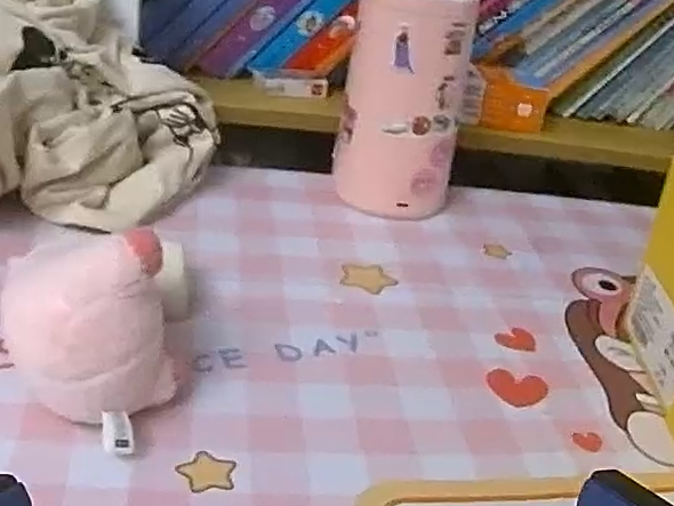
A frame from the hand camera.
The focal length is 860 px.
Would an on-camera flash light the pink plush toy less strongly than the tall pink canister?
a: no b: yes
a
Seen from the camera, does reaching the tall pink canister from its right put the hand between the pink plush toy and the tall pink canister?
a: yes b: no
b
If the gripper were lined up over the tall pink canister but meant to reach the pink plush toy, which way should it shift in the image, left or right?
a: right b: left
b
